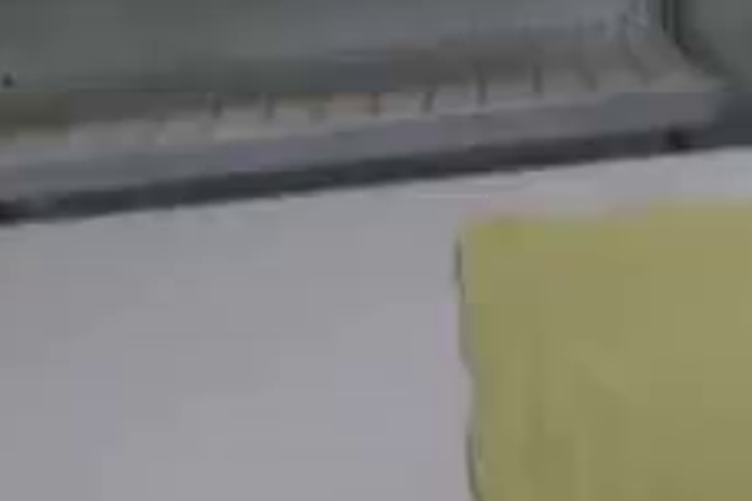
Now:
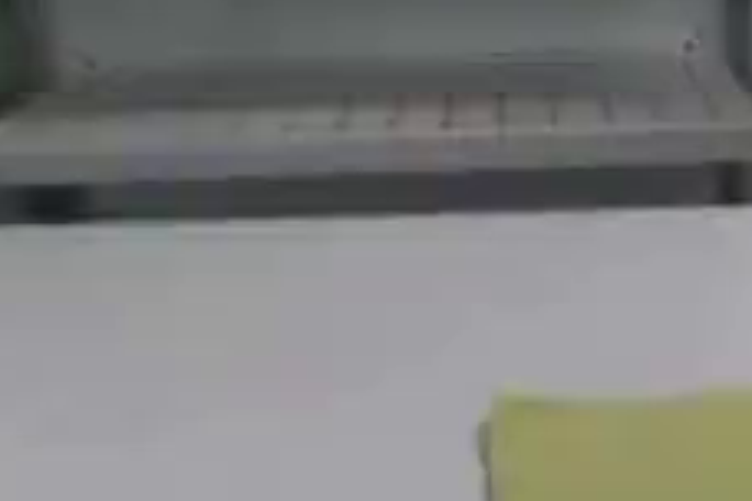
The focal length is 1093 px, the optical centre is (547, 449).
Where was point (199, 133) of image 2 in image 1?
[117, 142]
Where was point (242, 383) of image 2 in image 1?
[109, 375]
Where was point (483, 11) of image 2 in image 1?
out of view
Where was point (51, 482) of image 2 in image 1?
out of view
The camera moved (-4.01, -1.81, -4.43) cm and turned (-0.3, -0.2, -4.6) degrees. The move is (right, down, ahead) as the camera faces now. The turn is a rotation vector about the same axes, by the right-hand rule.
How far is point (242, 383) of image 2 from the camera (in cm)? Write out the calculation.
In image 1: (109, 375)
Lens distortion: small
Without the rotation = (109, 375) rotated by (0.3, 0.2, 4.6) degrees = (121, 335)
Disparity in x = 121 − 242 = -121 px
Pixels from centre = 121 − 547 = -426 px
Depth = (focal length × move right − pixels from centre × move ahead) ÷ disparity = (1093 × (-4.01) − (-426) × (-4.43)) ÷ (-121) = (-4382.93 − 1887.18) ÷ (-121) = -6270.11 ÷ (-121) = 51.8 cm
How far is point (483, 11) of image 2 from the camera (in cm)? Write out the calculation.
In image 1: out of view, so can't triangulate
Depth ≈ 140.8 cm
